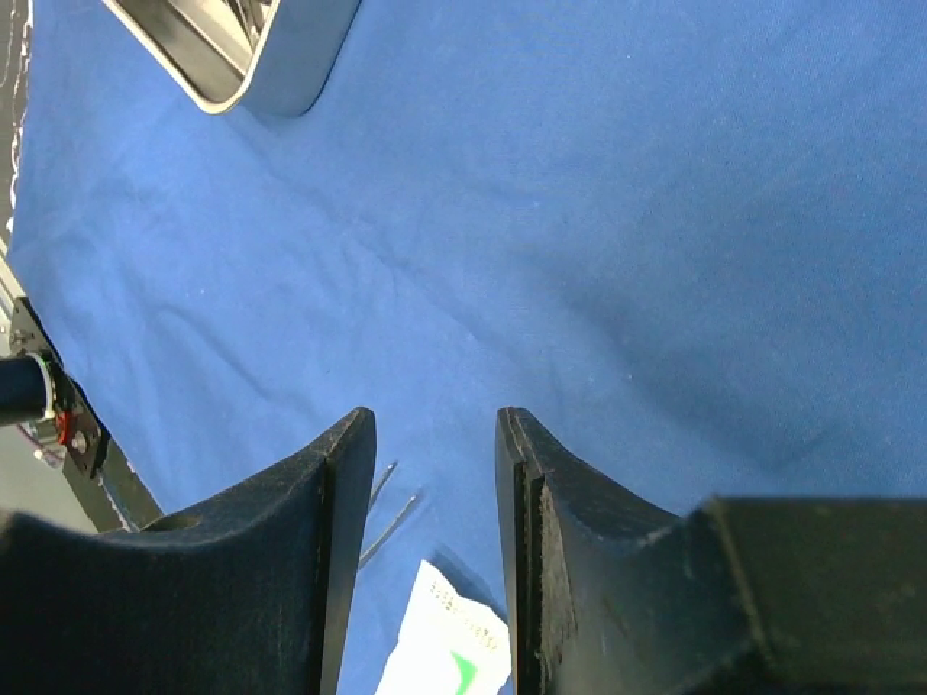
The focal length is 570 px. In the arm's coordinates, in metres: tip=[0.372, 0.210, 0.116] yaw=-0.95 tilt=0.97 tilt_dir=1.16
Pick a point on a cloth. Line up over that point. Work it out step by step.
Cloth: pixel (629, 220)
Going straight down, the gripper lands at: (575, 380)
Offset right in the image ~ 0.020 m
Offset up in the image ~ 0.059 m
Image right, in the arm's axes = (cos(yaw), sin(yaw)) = (cos(-0.95), sin(-0.95)) = (0.582, -0.813)
Image up, in the arm's axes = (-sin(yaw), cos(yaw)) = (0.813, 0.582)
Move = offset right * image right + offset up * image up = 0.020 * (0.582, -0.813) + 0.059 * (0.813, 0.582) = (0.060, 0.018) m
Target = tip + move = (0.372, 0.210) + (0.060, 0.018) = (0.432, 0.228) m
Distance to move = sqrt(0.060**2 + 0.018**2) = 0.063 m
Lined up already (within 0.02 m)? 0.063 >= 0.02, so no
